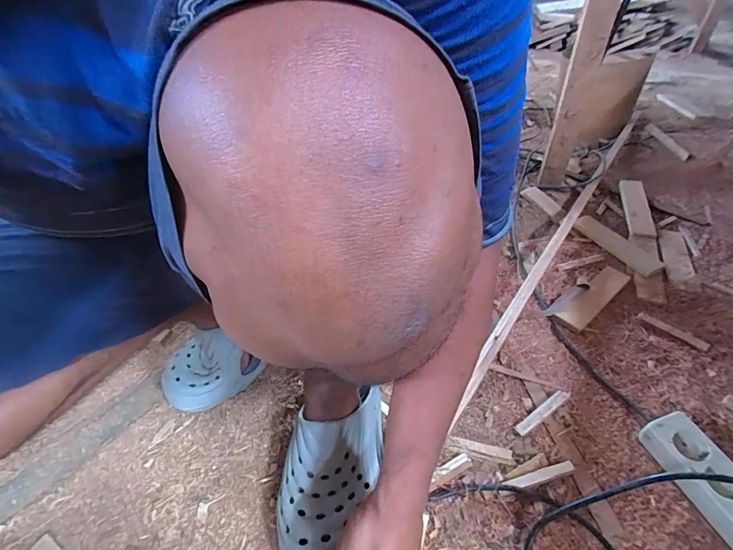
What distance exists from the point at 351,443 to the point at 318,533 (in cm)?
10.0

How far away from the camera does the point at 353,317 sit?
0.452 feet

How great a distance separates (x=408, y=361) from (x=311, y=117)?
0.135m

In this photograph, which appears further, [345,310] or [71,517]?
[71,517]

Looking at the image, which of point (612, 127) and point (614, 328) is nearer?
point (614, 328)

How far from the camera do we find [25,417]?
39.4 cm

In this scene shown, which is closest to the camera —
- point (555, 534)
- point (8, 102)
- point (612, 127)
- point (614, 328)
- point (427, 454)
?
point (8, 102)

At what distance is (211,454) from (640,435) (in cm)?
59.1

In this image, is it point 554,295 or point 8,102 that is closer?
point 8,102

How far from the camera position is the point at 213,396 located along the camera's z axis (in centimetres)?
57.6

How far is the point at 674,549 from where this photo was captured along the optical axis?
0.437 m

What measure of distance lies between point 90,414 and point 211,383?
7.79 inches

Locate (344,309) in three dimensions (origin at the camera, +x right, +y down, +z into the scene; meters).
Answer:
(-0.008, 0.012, 0.135)

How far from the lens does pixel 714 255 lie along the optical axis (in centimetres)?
83.9

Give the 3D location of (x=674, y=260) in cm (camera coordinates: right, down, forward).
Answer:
(68.2, -3.2, 84.7)

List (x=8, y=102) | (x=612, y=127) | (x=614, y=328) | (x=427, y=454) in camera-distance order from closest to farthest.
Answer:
(x=8, y=102) < (x=427, y=454) < (x=614, y=328) < (x=612, y=127)

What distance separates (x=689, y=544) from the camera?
44.0cm

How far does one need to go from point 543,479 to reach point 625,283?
484mm

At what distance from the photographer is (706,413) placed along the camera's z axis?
0.549 metres

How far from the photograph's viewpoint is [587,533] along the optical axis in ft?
1.477

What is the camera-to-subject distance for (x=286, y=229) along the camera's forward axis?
0.383 ft

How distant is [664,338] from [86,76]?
83.7 cm

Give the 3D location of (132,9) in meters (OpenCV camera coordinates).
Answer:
(-0.092, -0.105, 0.151)
